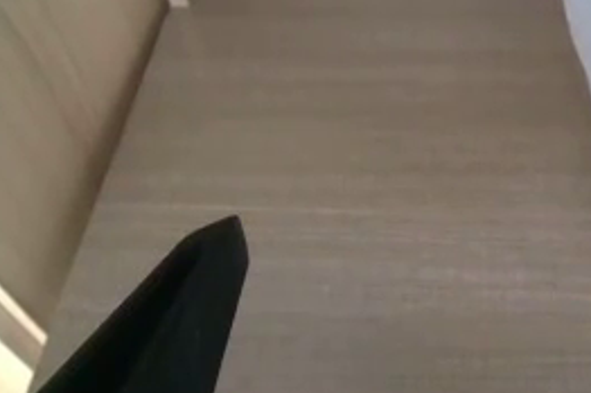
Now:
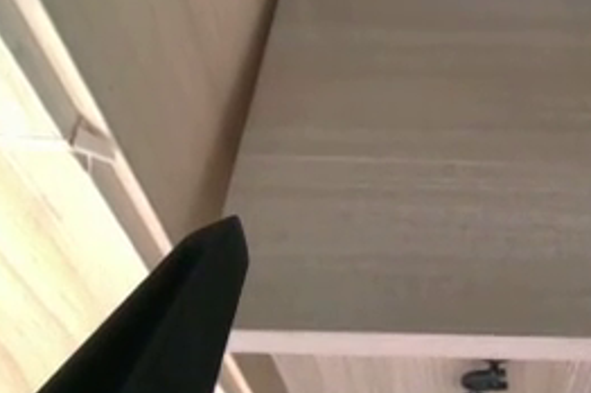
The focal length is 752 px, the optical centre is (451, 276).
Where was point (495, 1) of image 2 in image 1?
[383, 34]
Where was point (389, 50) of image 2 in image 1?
[266, 89]
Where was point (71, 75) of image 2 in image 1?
out of view
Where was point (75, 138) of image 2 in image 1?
out of view
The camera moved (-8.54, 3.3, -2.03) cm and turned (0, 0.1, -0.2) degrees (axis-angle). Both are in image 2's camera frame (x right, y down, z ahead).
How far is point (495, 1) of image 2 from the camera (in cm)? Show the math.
Match in image 1: (383, 34)
Lens distortion: small
Without the rotation = (383, 34) rotated by (0, -0.1, 0.2) degrees = (383, 34)
Parallax in x = 383 - 495 = -112 px
Pixels from centre = 383 - 451 = -68 px
Depth = (focal length * move right - pixels from centre * move ahead) / parallax = (752 * (-8.54) - (-68) * (-2.03)) / (-112) = (-6422.08 - 138.04) / (-112) = -6560.12 / (-112) = 58.6 cm
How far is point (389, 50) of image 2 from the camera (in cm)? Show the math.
Match in image 1: (266, 89)
Lens distortion: small
Without the rotation = (266, 89) rotated by (0, -0.1, 0.2) degrees = (265, 88)
Parallax in x = 265 - 389 = -124 px
Pixels from centre = 265 - 451 = -186 px
Depth = (focal length * move right - pixels from centre * move ahead) / parallax = (752 * (-8.54) - (-186) * (-2.03)) / (-124) = (-6422.08 - 377.58) / (-124) = -6799.66 / (-124) = 54.8 cm
